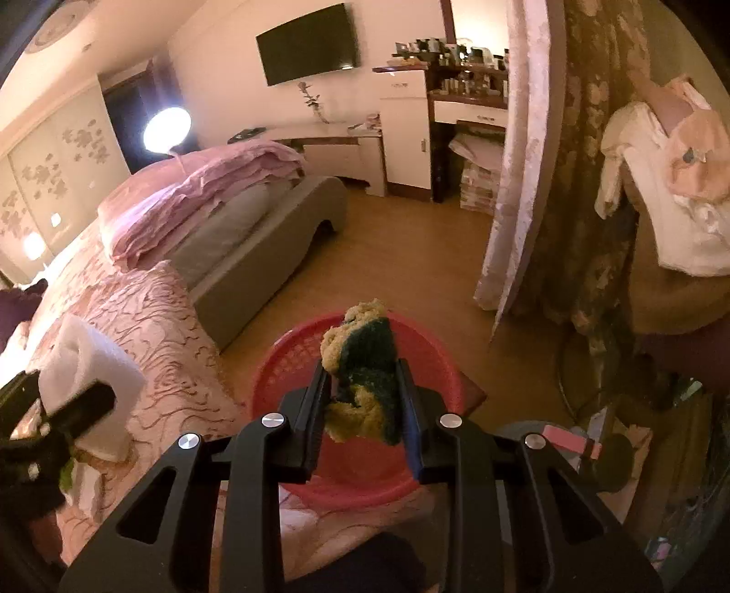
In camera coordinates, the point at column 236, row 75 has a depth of 188.4cm.
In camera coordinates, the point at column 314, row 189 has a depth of 116.3cm.
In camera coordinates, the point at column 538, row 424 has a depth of 40.9cm.
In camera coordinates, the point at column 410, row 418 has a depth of 8.0cm.
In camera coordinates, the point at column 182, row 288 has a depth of 38.2cm.
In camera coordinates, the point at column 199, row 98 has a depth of 233.3cm.
